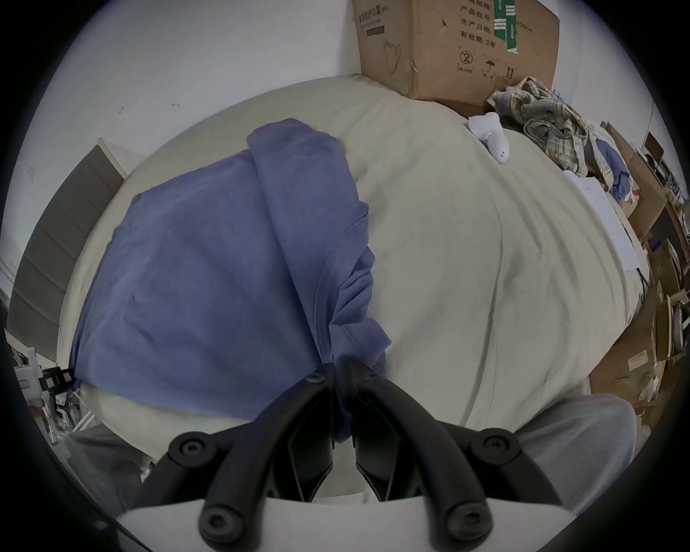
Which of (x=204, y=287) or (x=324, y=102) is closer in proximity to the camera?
(x=204, y=287)

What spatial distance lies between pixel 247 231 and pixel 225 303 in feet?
0.25

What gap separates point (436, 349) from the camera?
11.9cm

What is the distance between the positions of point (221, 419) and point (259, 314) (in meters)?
0.10

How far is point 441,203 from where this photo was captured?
0.17 meters

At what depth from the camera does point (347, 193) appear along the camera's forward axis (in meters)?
0.18

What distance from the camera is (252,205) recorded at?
0.20 m

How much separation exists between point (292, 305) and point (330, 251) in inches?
2.05

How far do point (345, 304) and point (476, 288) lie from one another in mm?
99

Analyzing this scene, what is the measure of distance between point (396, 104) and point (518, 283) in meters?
0.42

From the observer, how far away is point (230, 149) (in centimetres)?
30.1

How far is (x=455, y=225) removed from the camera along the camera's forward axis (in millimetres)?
160

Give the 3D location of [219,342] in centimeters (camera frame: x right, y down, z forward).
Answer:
(-10.6, 5.5, 14.5)

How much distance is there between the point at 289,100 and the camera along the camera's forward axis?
0.44 m

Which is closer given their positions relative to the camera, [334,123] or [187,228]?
[187,228]

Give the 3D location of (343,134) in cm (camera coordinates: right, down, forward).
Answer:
(-0.2, -21.0, 25.6)

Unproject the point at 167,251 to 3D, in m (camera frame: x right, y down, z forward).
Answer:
(-0.216, -0.031, 0.185)

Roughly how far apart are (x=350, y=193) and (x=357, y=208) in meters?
0.02

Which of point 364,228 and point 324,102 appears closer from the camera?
point 364,228

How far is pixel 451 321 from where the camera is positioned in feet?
0.41

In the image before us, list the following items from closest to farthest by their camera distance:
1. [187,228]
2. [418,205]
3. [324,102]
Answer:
[418,205] < [187,228] < [324,102]

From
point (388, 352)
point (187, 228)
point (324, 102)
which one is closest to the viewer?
point (388, 352)

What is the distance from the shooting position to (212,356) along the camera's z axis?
139 millimetres
